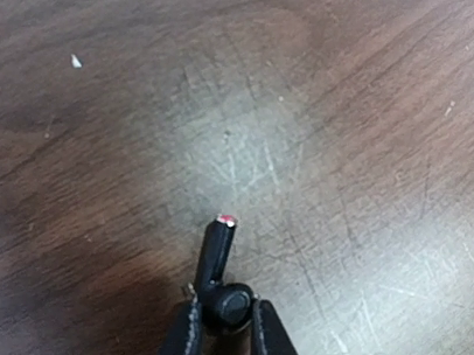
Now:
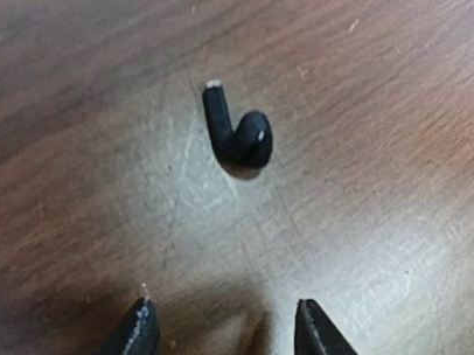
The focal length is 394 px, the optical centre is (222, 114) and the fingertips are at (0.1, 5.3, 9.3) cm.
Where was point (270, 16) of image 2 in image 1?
[365, 105]
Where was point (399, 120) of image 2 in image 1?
out of view
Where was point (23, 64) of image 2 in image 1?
[81, 173]
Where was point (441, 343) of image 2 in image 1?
out of view
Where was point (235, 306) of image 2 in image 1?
out of view
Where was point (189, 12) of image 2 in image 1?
[277, 102]
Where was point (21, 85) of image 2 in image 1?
[82, 200]
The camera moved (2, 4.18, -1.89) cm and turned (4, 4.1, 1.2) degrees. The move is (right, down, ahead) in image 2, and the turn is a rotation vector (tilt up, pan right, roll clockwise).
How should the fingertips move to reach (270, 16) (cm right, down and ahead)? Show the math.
Match in image 1: (365, 105)
Lens distortion: small
With the camera's turn undone = (365, 105) rotated by (-4, -4.1, -1.2) degrees = (334, 130)
Parallax in y = 130 - 16 = 114 px
Pixels from centre = 130 - 114 = 16 px
Depth = (focal length × move down - pixels from centre × move ahead) / parallax = (394 × 4.18 - 16 × (-1.89)) / 114 = (1646.92 - (-30.24)) / 114 = 1677.16 / 114 = 14.7 cm
Right of the camera = (x - centre x) × depth / focal length = (270 - 222) × 14.7 / 394 = 1.8 cm
Down from the camera = (y - centre y) × depth / focal length = (16 - 114) × 14.7 / 394 = -3.7 cm
Offset = (right, down, depth) - fingertips = (1.8, -3.7, 14.7) - (0.1, 5.3, 9.3) = (1.7, -9.0, 5.4) cm
Between the fingers? no
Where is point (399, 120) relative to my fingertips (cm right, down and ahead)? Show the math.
Match in image 1: out of view, so can't triangulate
Depth ≈ 13.9 cm
Right of the camera ≈ 6.7 cm
Down from the camera ≈ 0.2 cm
Offset = (right, down, depth) - fingertips = (6.7, 0.2, 13.9) - (0.1, 5.3, 9.3) = (6.6, -5.1, 4.6) cm
Between the fingers? no
